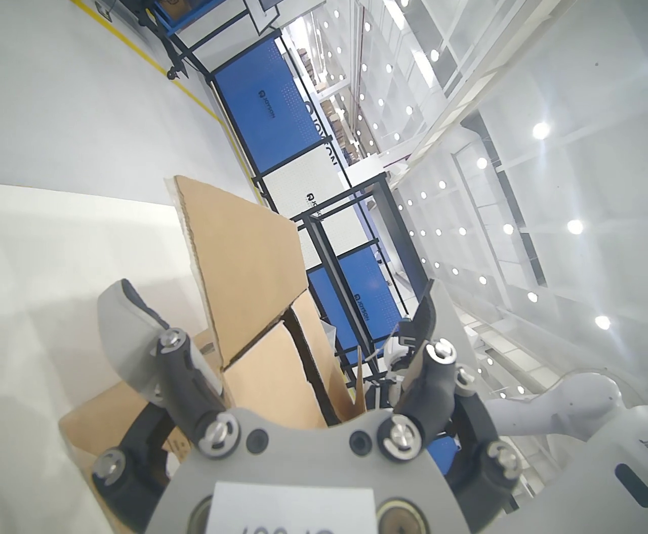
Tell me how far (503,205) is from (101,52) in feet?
20.672

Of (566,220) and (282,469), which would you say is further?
(566,220)

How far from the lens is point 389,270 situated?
3066 millimetres

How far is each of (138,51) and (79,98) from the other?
1.163 m

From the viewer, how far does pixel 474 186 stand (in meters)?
5.245

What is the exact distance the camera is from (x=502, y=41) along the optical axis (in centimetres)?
318.7

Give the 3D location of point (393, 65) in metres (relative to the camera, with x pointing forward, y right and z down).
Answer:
(4.987, 1.809, -4.438)

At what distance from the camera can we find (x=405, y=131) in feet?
18.254

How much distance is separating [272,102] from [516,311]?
630.9 cm

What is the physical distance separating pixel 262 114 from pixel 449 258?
5.793m

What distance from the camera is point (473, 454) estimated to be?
0.068 meters

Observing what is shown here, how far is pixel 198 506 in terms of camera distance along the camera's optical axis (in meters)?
0.047

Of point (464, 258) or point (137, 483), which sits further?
point (464, 258)

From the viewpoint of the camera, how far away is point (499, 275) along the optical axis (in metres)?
5.402

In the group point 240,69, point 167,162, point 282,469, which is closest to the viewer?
point 282,469

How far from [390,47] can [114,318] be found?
6.765 m

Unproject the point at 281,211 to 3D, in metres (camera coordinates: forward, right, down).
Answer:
(3.180, -0.372, -0.783)

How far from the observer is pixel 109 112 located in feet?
4.006

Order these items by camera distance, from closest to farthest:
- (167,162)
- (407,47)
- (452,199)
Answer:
(167,162)
(407,47)
(452,199)

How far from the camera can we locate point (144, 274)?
12.14 inches

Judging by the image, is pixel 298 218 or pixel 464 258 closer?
pixel 298 218

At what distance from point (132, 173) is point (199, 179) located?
0.693 meters

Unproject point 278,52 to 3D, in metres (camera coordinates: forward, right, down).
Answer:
(2.795, -0.379, -2.644)
